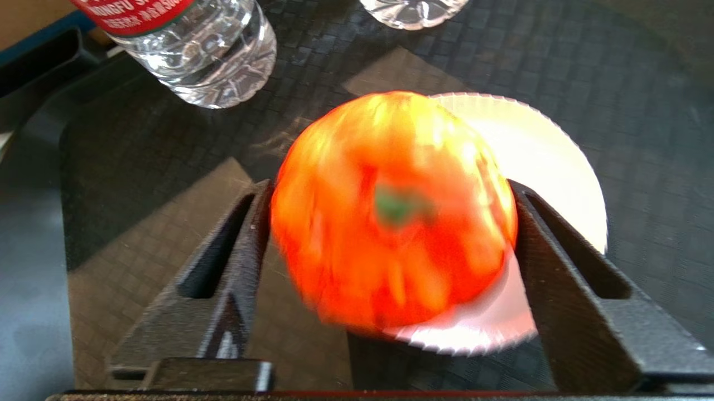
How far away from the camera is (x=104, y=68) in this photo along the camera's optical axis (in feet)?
0.766

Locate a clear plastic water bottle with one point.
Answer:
(206, 50)

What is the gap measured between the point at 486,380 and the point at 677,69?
153 mm

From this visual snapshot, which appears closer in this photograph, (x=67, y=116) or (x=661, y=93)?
(x=661, y=93)

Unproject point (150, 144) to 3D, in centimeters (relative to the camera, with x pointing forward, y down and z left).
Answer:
(21.2, -3.4, 12.1)

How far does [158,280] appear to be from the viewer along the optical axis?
182 millimetres

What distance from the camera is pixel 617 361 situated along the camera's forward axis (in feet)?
0.225

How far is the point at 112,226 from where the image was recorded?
0.654ft

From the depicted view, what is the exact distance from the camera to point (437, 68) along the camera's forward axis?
0.596ft

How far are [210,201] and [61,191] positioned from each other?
0.347 feet

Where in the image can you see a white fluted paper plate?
[558,166]

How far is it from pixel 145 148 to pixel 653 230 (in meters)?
0.253

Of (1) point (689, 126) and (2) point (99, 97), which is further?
(2) point (99, 97)

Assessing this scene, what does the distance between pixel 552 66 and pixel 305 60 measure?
0.126m

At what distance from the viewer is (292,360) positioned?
152 millimetres

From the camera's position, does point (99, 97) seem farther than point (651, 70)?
Yes

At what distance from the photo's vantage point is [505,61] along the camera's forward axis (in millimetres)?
173

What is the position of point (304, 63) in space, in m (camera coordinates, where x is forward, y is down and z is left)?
(0.203, -0.078, 0.030)

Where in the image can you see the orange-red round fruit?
[390, 212]

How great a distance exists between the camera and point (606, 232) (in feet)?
0.440
